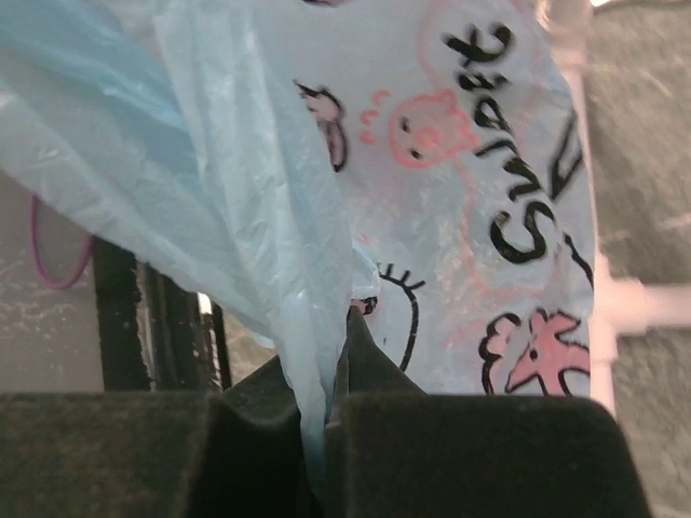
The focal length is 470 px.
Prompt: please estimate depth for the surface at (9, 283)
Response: 477 millimetres

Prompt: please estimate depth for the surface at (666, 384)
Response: 290 millimetres

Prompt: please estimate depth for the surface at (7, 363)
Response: 463 millimetres

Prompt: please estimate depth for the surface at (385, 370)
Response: 91 millimetres

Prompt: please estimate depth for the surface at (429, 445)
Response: 31 millimetres

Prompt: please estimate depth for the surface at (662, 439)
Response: 287 millimetres

